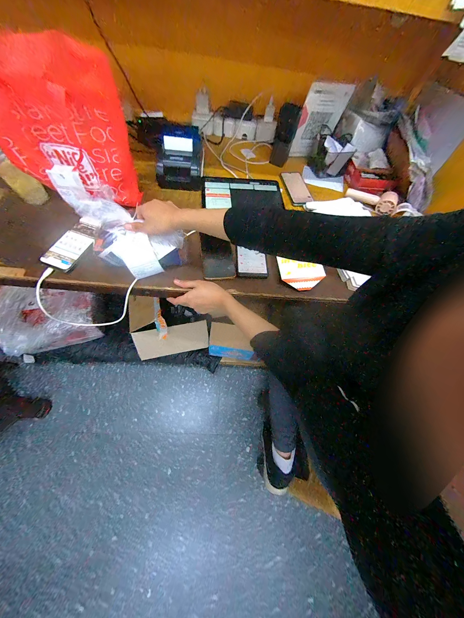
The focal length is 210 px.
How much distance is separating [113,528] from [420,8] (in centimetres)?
177.0

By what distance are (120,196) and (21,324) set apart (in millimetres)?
779

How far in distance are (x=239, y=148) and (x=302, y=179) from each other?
0.922 feet

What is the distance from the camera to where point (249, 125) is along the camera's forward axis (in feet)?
2.585

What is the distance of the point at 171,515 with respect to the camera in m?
0.917

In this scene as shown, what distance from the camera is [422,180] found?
569 millimetres

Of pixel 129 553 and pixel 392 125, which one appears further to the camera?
pixel 129 553

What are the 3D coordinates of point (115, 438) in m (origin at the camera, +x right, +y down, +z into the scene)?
(-0.568, 0.627, 1.018)

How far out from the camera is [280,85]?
740 mm

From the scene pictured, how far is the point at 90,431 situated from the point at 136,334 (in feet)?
2.057

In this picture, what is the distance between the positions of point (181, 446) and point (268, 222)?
43.99 inches

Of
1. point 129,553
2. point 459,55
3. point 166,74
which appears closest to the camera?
point 459,55

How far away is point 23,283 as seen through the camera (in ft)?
1.625

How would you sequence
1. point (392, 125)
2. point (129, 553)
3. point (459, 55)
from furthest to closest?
point (129, 553) > point (392, 125) > point (459, 55)

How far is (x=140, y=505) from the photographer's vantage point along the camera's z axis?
93.2 centimetres

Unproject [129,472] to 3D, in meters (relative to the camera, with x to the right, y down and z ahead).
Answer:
(-0.479, 0.760, 0.977)

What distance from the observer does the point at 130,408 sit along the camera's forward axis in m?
1.081

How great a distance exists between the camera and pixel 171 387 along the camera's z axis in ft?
3.788

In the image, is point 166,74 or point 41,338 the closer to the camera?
point 166,74

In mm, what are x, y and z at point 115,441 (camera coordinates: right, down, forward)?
(-562, 641, 1012)

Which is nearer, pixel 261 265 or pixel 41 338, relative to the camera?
pixel 261 265

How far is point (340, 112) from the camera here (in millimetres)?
656

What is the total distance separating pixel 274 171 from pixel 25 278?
0.783 meters
